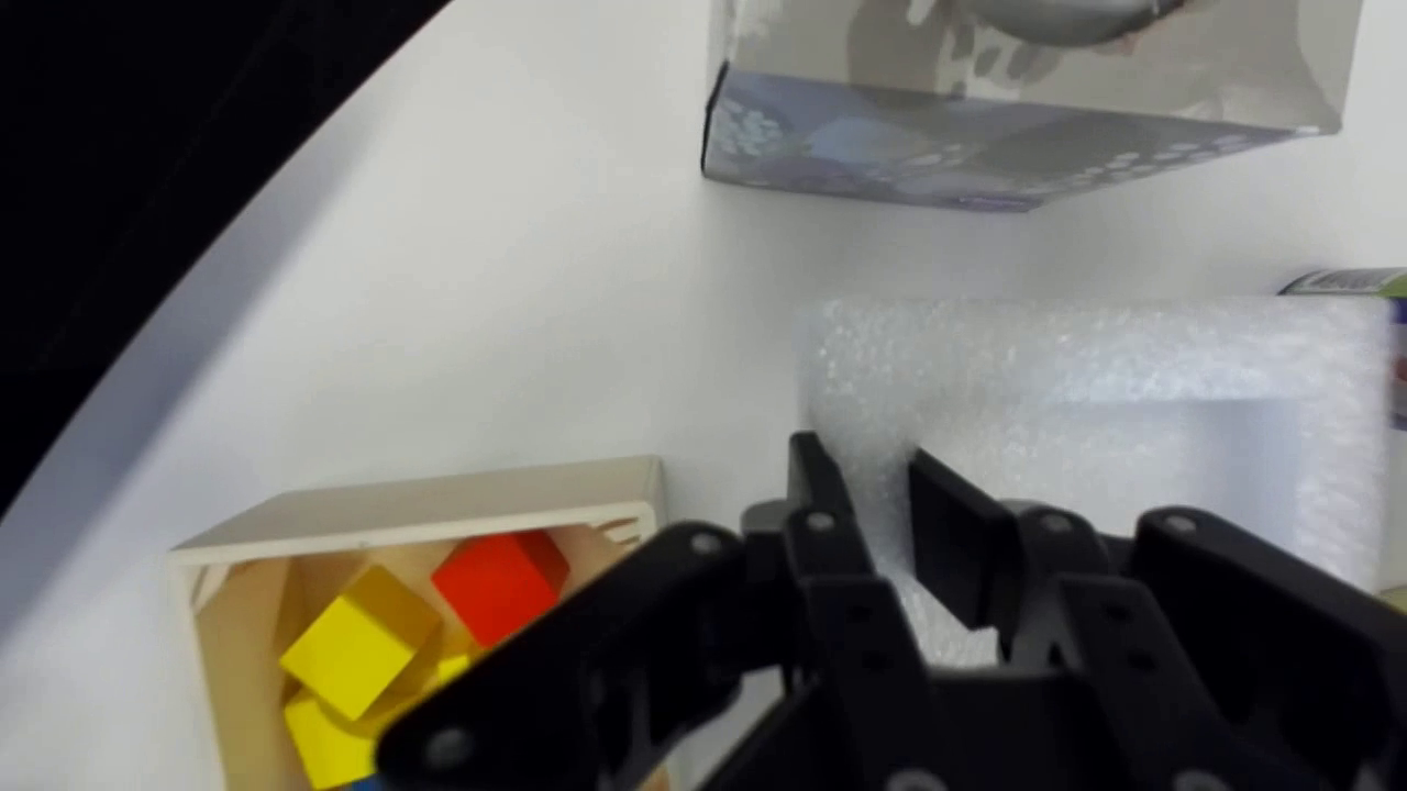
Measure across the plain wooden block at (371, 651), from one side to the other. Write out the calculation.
Real size ≈ 2.9 cm
Edges: (326, 609), (398, 675)
Apparent size = √((398 − 326)² + (675 − 609)²) = 98 px
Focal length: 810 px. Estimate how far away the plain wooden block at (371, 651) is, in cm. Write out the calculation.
Depth = focal length × real size / apparent size = 810 × 2.9 / 98 = 24.0 cm
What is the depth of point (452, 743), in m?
0.083
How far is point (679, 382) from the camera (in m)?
0.270
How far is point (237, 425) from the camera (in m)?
0.267
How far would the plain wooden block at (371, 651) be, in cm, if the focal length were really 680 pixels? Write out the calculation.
Depth = focal length × real size / apparent size = 680 × 2.9 / 98 = 20.1 cm
